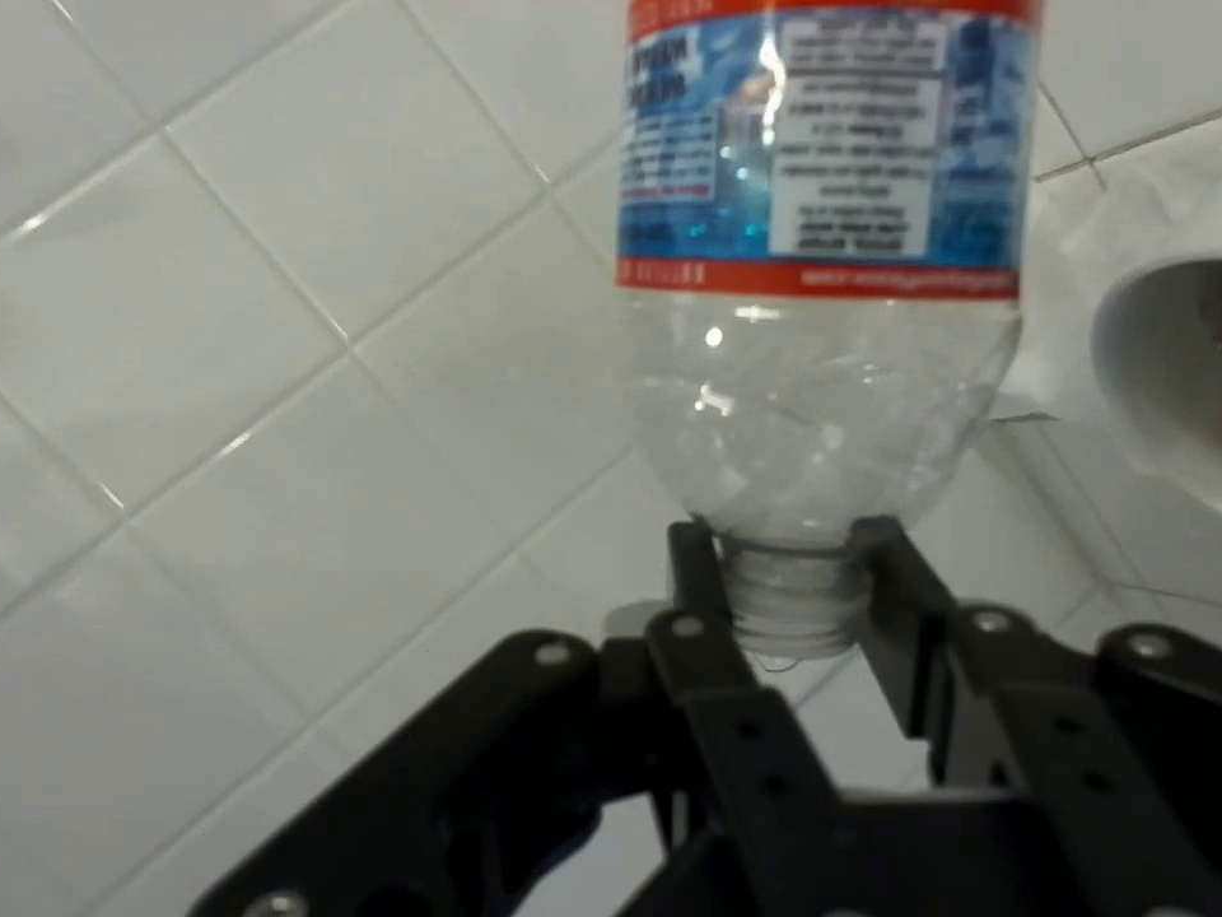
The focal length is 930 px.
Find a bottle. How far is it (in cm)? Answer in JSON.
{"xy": [830, 112], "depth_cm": 12.6}
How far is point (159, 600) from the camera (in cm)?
36.8
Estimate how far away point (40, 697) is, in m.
0.360
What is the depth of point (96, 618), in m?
0.363
